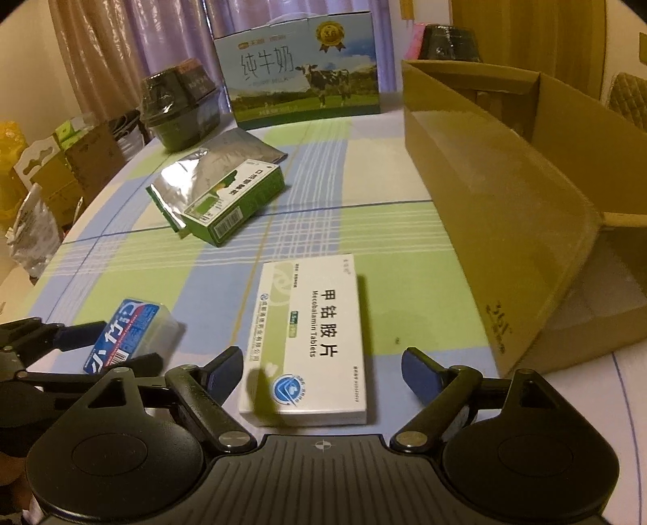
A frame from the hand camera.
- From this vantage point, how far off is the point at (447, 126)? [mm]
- 198 mm, roughly.
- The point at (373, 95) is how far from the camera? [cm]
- Approximately 45.8 cm.
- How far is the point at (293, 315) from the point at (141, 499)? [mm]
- Best guess: 161 mm.
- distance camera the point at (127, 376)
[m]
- 0.076 m or so.
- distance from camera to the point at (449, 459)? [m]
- Its depth is about 0.049 m.
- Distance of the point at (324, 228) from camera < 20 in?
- Yep
